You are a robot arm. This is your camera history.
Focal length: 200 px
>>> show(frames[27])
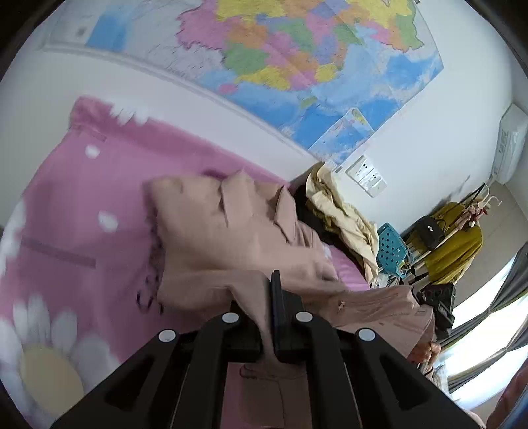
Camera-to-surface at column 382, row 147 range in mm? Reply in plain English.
It's roughly 536 mm from the lens.
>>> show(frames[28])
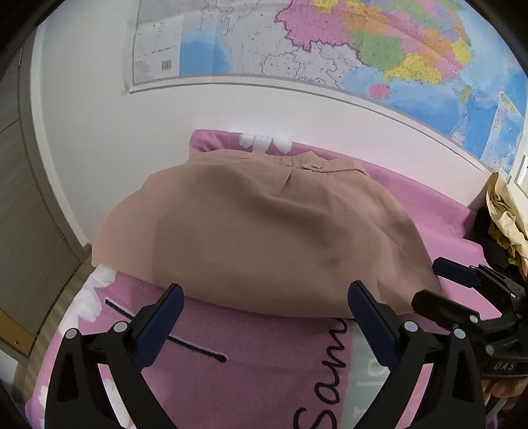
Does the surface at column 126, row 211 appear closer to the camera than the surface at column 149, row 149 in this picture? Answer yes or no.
yes
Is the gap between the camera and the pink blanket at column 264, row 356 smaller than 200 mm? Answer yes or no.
yes
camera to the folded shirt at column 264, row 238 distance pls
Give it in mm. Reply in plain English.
I'd say 165 mm.
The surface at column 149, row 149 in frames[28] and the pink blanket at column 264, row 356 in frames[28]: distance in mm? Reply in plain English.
About 495 mm.
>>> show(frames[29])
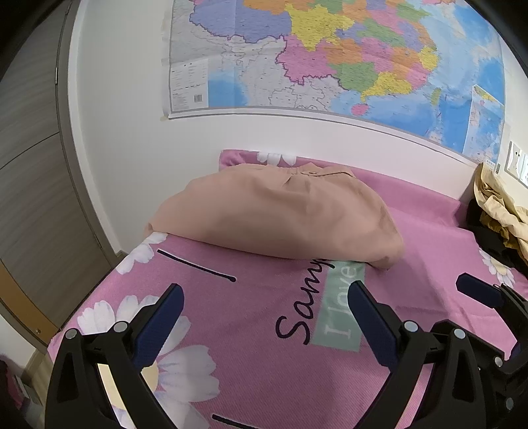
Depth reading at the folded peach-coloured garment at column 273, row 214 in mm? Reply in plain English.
Somewhere near 253 mm.
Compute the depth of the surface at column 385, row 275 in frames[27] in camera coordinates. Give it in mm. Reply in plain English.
Estimated at 1043 mm.
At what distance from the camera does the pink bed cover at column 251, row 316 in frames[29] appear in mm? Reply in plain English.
Depth: 181 mm.
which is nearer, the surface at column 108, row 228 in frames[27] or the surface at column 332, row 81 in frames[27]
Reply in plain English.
That's the surface at column 108, row 228 in frames[27].
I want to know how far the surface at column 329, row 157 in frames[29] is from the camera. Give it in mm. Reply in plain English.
Close to 420 mm.
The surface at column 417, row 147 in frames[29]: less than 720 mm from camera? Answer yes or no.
yes
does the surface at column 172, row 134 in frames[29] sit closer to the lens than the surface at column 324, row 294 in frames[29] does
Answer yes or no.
no
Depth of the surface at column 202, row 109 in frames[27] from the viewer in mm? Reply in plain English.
Looks like 355 mm.
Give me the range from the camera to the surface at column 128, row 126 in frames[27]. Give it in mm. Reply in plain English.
Its depth is about 306 mm.
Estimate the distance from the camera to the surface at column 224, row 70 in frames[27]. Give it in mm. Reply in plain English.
About 296 mm from the camera.
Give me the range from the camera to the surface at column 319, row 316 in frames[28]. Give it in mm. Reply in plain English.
I'd estimate 143 mm.
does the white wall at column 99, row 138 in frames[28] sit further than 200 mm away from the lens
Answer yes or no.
yes
